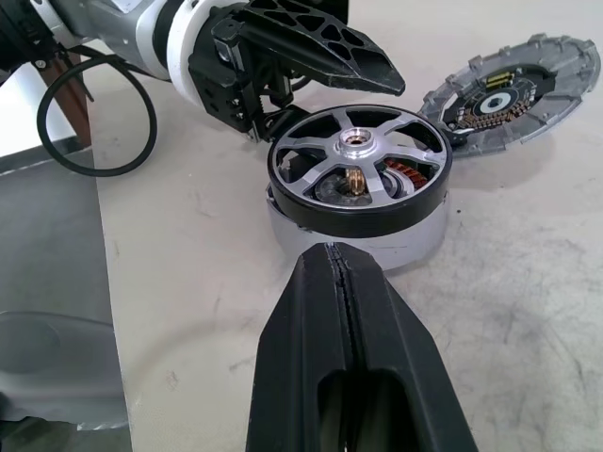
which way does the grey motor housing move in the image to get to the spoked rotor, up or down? up
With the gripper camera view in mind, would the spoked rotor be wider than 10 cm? no
